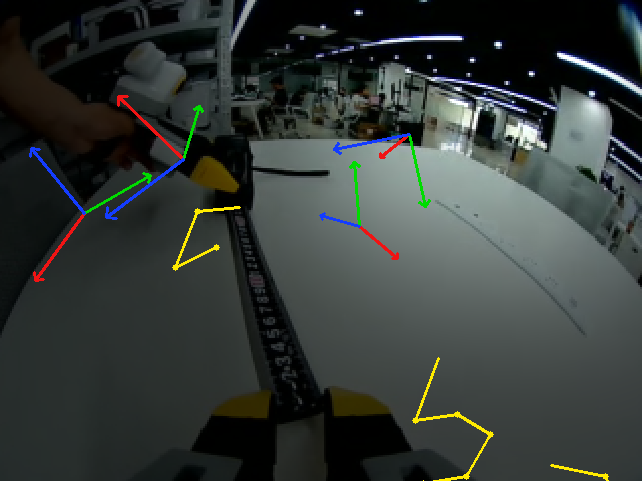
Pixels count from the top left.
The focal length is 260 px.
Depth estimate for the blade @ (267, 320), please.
15 cm
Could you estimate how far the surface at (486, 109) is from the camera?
490 cm
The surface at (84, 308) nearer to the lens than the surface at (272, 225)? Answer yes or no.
yes
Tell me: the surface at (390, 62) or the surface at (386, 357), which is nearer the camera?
the surface at (386, 357)
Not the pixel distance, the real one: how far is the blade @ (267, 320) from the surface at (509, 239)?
37 cm
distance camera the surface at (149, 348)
14 cm
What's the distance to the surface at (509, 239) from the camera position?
32 cm
